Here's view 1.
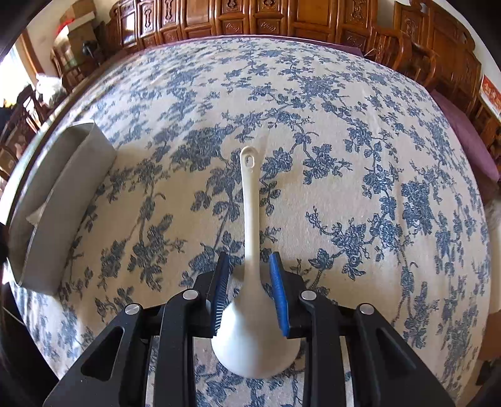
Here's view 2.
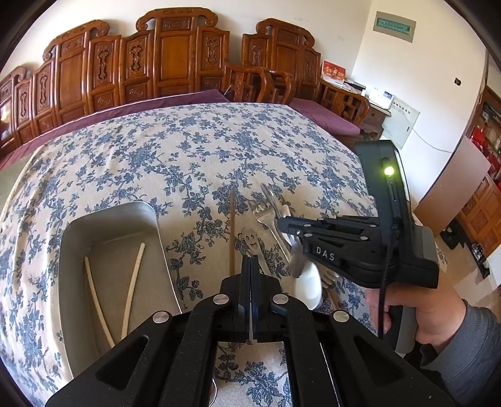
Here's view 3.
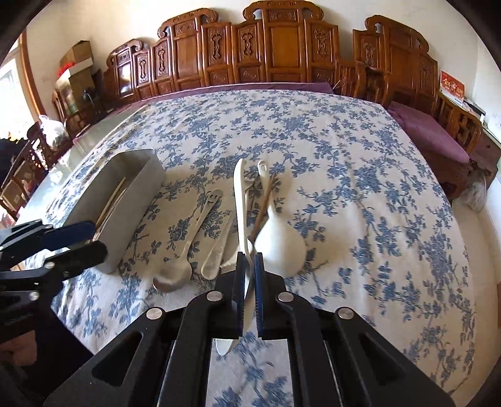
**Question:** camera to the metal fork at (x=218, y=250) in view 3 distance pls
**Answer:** 21.7 cm.

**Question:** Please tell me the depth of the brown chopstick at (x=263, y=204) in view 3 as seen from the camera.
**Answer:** Roughly 24.7 cm.

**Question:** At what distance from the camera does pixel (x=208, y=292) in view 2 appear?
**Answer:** It's about 18.9 cm away.

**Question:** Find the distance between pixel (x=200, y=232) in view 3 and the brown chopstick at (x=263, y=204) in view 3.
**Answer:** My estimate is 8.8 cm.

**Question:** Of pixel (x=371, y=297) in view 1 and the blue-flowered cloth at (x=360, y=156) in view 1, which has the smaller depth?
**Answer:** The nearer one is pixel (x=371, y=297) in view 1.

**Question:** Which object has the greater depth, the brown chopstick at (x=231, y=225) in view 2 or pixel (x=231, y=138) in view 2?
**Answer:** Pixel (x=231, y=138) in view 2, by depth.

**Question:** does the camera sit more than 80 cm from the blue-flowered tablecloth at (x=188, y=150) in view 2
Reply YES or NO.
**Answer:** NO

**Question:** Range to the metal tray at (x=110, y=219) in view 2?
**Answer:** Maybe 17.9 cm.

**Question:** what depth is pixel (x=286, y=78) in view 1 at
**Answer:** Depth: 24.2 cm.

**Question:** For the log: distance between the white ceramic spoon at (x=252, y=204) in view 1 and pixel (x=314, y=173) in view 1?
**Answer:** Best guess: 6.2 cm.

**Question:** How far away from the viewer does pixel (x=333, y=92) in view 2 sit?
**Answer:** Looks like 119.4 cm.

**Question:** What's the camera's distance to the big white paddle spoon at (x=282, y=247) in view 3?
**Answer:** About 18.9 cm from the camera.

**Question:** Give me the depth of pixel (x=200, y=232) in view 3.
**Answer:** I'd say 23.7 cm.

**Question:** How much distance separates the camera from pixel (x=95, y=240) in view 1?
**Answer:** I'd estimate 14.4 cm.

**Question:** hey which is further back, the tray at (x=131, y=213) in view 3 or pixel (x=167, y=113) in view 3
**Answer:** Pixel (x=167, y=113) in view 3 is more distant.

